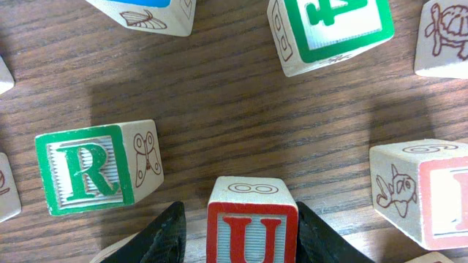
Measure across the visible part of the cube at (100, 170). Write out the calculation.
Actual size ≈ 2.7 cm
Edges: (94, 127), (106, 207)
Apparent size = √((106 − 94)² + (207 − 127)²) = 81 px
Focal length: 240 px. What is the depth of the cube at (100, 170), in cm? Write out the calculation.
Distance from the camera = focal length × actual size ÷ apparent size = 240 × 2.7 ÷ 81 = 8.0 cm
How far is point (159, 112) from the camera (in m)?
0.105
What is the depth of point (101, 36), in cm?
10.3
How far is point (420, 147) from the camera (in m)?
0.090
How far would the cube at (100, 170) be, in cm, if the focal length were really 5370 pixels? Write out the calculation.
Distance from the camera = focal length × actual size ÷ apparent size = 5370 × 2.7 ÷ 81 = 179.0 cm
